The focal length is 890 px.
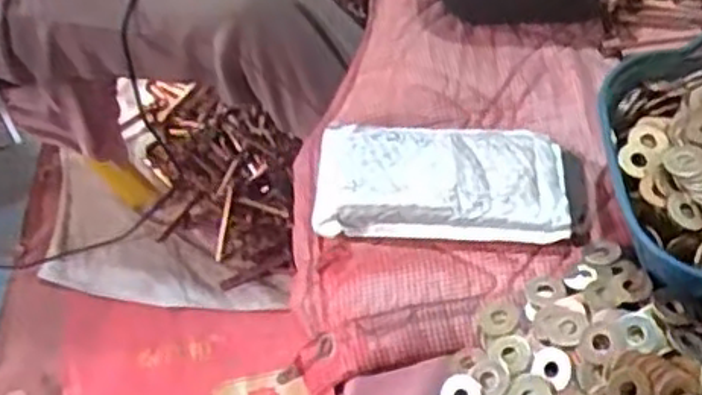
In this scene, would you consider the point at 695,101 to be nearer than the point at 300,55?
Yes

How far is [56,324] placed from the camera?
1.091 metres

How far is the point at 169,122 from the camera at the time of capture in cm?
125.2

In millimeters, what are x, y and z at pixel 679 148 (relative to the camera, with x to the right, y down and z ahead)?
(197, -30, 517)

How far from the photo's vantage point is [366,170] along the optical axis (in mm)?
582

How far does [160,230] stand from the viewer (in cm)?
116.5

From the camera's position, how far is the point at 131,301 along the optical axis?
1.107 metres

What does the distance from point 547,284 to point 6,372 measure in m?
0.744

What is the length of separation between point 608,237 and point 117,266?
72.7 centimetres

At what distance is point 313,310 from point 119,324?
590 mm

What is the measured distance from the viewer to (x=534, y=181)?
57.9 cm

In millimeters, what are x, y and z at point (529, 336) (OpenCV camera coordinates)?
(106, 83, 521)

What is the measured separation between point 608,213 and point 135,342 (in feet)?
2.167

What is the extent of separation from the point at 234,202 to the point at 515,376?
26.97 inches

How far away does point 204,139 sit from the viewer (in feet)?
3.832

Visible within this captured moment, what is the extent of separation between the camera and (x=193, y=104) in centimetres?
120.6

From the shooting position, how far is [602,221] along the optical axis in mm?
576

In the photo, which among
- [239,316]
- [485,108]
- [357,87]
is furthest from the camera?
[239,316]

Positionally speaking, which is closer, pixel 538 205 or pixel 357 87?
pixel 538 205

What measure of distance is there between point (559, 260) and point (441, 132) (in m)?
0.125

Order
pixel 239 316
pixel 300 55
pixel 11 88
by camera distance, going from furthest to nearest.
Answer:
pixel 239 316
pixel 11 88
pixel 300 55

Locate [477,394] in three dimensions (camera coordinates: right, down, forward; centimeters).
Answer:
(7.3, 11.3, 50.8)

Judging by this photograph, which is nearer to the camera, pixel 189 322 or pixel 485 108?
pixel 485 108
